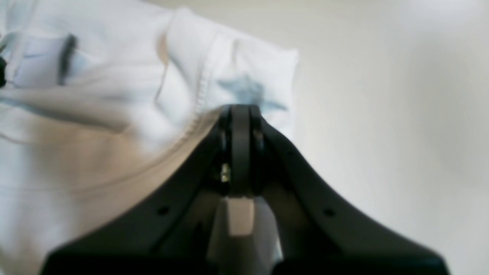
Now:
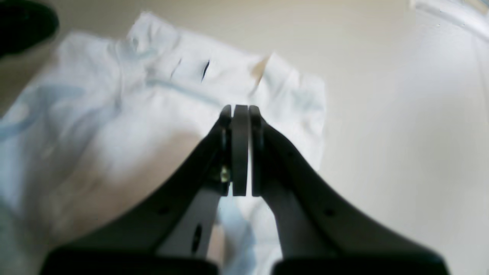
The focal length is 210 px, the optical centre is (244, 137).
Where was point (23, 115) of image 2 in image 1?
out of view
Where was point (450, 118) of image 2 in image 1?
[485, 83]
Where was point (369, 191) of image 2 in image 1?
hidden
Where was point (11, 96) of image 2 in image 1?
out of view
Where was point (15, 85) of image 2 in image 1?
out of view
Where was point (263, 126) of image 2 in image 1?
on the gripper
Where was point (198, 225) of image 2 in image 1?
on the gripper
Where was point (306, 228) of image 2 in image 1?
on the gripper
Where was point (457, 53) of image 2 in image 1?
out of view
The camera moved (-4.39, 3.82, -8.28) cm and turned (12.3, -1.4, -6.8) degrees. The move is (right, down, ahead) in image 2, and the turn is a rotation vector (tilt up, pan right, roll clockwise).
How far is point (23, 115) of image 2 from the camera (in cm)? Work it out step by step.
In image 1: out of view, so can't triangulate
Depth by eye ~ 18.4 cm
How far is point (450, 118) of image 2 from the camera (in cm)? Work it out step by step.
In image 1: (485, 83)
Lens distortion: too large to triangulate
Depth by eye ~ 24.8 cm
